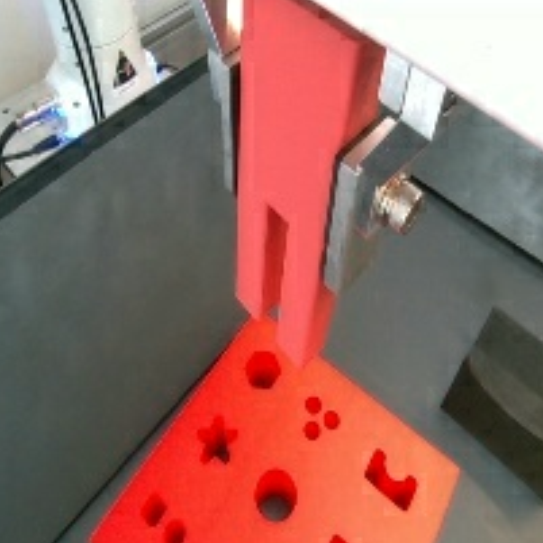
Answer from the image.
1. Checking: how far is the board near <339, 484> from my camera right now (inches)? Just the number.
14.3
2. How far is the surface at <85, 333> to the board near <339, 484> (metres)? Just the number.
0.260
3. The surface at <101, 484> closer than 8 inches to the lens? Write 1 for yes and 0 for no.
0
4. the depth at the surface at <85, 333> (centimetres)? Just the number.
40.3
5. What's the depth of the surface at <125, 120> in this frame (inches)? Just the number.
17.2
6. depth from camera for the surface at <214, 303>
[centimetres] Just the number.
47.9
